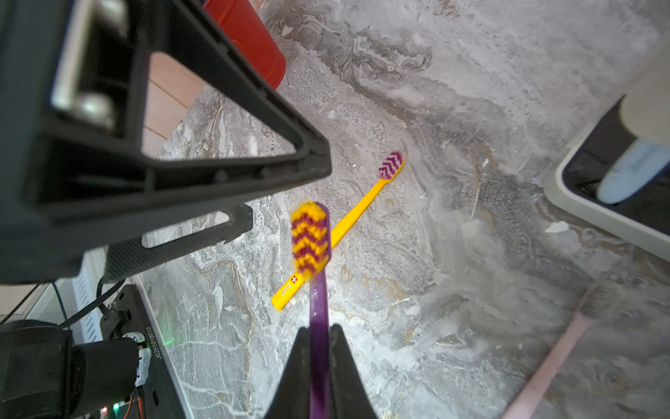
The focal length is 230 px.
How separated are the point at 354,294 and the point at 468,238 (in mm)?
101

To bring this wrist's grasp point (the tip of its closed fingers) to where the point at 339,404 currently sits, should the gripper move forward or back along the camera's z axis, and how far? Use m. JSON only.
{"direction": "back", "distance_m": 0.036}

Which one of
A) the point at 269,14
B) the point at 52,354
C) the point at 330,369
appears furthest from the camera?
the point at 269,14

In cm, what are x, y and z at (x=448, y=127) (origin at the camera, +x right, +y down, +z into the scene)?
(11.5, -6.6, 21.0)

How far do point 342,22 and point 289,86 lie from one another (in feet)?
0.34

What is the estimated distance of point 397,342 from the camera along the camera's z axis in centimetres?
18.2

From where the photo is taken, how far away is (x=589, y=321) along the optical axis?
14.2cm

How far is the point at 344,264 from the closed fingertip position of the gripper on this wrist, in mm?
123

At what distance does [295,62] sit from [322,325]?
0.33 meters

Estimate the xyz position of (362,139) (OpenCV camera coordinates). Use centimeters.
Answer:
(4.2, -6.6, 24.5)

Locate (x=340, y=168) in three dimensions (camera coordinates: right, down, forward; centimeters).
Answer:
(2.0, -3.7, 24.6)

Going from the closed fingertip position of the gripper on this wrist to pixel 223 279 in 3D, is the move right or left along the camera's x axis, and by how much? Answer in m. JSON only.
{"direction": "left", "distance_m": 0.114}

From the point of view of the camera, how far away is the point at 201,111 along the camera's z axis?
38.9 centimetres

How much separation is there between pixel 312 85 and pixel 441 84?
0.490 feet

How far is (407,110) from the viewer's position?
23.2 cm

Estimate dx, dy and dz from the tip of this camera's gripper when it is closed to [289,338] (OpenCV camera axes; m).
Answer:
(-0.031, 0.065, 0.124)

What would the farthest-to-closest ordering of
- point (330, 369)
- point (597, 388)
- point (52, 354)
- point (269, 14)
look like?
point (269, 14), point (52, 354), point (597, 388), point (330, 369)

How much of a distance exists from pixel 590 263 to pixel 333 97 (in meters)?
0.26

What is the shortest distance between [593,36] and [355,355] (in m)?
0.30

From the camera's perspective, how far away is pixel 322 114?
27.6 centimetres

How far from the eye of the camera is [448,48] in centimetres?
23.1

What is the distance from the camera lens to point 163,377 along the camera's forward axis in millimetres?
260

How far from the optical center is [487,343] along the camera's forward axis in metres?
0.16

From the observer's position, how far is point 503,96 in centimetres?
19.8

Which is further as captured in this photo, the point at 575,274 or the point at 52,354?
the point at 52,354

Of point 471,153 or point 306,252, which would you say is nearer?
point 306,252

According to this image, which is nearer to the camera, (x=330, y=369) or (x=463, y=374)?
(x=330, y=369)
